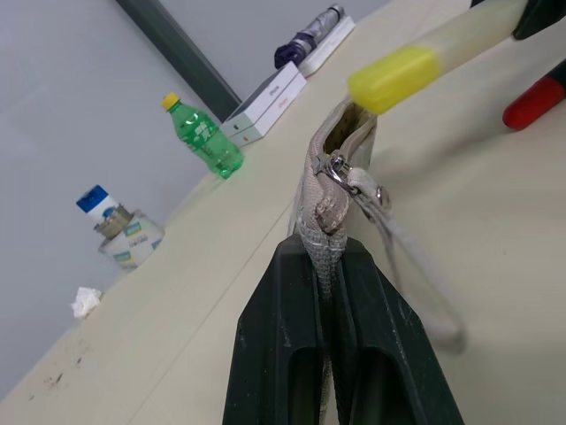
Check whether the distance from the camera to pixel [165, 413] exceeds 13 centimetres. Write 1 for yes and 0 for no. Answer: 1
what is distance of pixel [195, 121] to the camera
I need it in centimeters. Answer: I'd estimate 53.0 centimetres.
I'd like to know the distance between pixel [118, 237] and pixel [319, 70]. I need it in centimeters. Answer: Approximately 47.8 centimetres.
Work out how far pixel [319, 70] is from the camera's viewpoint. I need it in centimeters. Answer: Depth: 67.9 centimetres.
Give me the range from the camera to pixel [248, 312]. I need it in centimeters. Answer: Roughly 6.7 centimetres.
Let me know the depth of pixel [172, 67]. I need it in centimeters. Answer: Approximately 93.9 centimetres.
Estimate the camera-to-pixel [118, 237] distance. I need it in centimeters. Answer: About 53.3 centimetres from the camera.
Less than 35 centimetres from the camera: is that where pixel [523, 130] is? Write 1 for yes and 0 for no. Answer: 1
